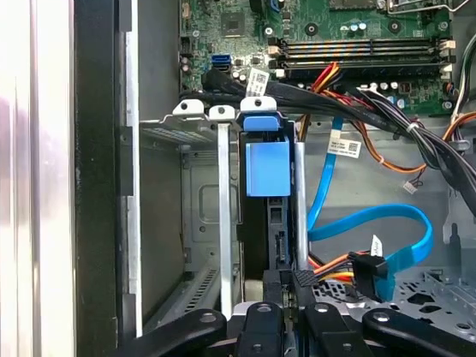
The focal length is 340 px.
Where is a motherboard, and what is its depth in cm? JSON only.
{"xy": [281, 10], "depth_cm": 31.0}
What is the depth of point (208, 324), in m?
0.103
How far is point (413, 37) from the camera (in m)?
0.300
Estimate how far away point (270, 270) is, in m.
0.161
